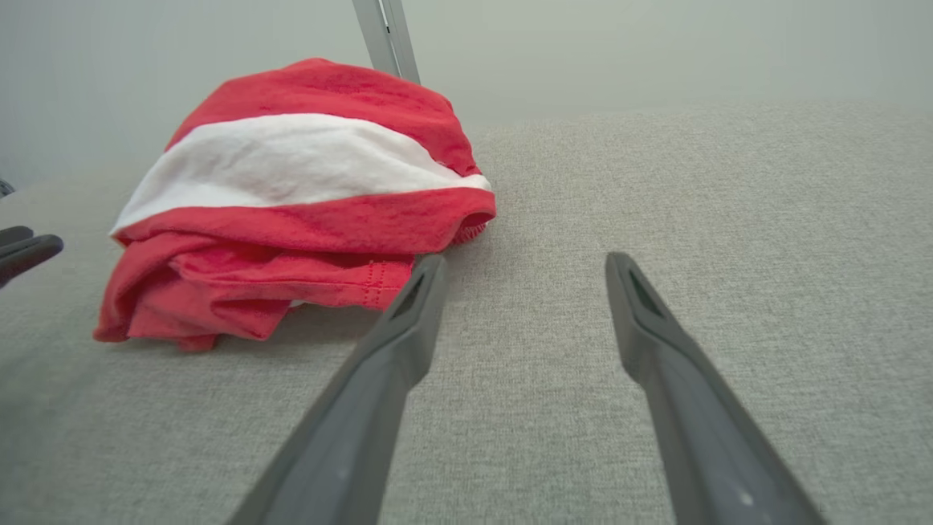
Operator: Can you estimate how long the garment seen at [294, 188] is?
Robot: 17.8 cm end to end.
